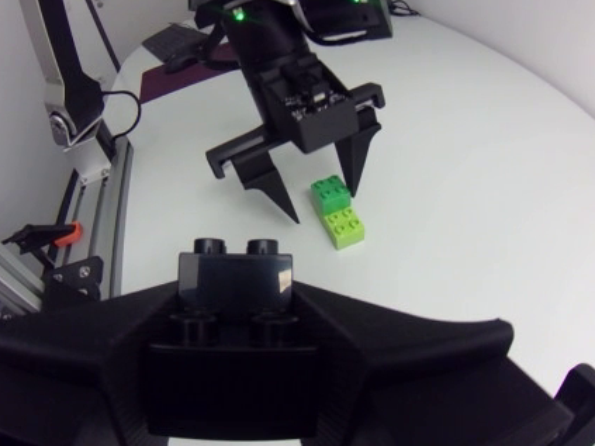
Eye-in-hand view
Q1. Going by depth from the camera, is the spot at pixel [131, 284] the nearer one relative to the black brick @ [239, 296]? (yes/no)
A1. no

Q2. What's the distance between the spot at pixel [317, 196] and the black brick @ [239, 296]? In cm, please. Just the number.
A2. 24.8

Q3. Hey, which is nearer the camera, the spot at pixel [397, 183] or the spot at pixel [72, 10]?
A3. spot at pixel [397, 183]

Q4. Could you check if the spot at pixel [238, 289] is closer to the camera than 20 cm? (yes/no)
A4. yes

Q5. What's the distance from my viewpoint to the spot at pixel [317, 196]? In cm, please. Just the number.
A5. 32.5

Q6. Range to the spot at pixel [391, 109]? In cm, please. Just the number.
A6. 47.5

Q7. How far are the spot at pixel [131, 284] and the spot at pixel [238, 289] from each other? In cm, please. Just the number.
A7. 29.0

